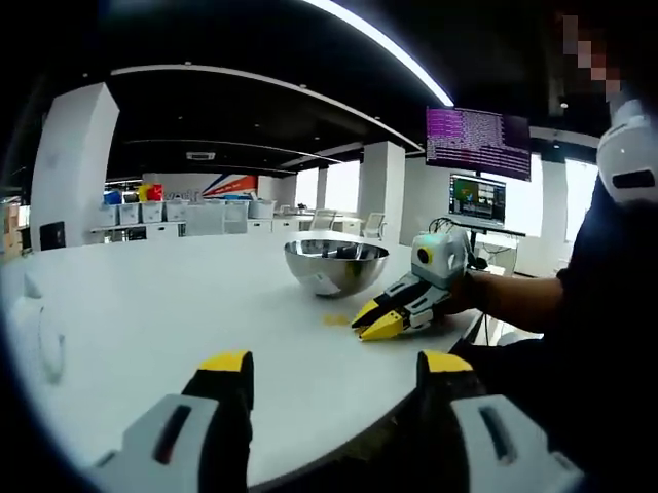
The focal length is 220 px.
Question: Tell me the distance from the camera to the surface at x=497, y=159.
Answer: That's 0.81m.

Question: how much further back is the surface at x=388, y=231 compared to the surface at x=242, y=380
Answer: Depth difference is 4.73m.

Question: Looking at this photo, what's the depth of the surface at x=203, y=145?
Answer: 4.61m.

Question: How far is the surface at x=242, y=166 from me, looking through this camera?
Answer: I'd say 6.18m.

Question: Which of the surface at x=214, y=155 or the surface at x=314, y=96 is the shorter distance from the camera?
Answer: Closer: the surface at x=314, y=96

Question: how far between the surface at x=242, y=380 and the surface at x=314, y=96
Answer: Best guess: 3.53m.

